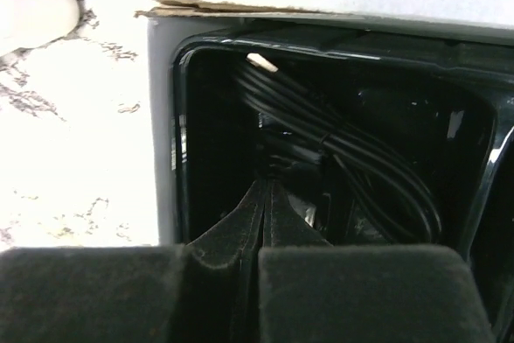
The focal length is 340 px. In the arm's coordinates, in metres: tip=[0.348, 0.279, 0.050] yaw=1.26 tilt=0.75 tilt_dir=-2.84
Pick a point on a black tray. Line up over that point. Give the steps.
Black tray: at (179, 150)
Spot straight below the gripper: (301, 164)
Gap right in the picture ≈ -0.024 m
Gap up in the picture ≈ 0.021 m
Picture right, in the arm's axes = (cos(yaw), sin(yaw)) = (cos(1.26), sin(1.26)) = (0.306, 0.952)
Picture up, in the arm's axes = (-sin(yaw), cos(yaw)) = (-0.952, 0.306)
Move = gap right · picture right + gap up · picture up = -0.024 · (0.306, 0.952) + 0.021 · (-0.952, 0.306) = (-0.027, -0.016) m
Target = tip + move = (0.348, 0.279) + (-0.027, -0.016) = (0.321, 0.263) m
Length of the move = √((-0.027)² + (-0.016)²) = 0.031 m
Lined up already (within 0.02 m)? 0.031 ≥ 0.02, so no
